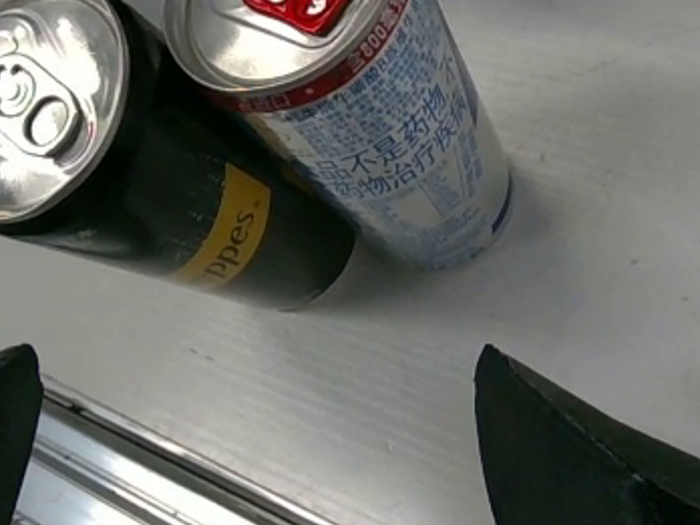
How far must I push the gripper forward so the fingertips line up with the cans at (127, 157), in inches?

1.5in

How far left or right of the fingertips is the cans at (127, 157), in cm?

2.6cm to the left

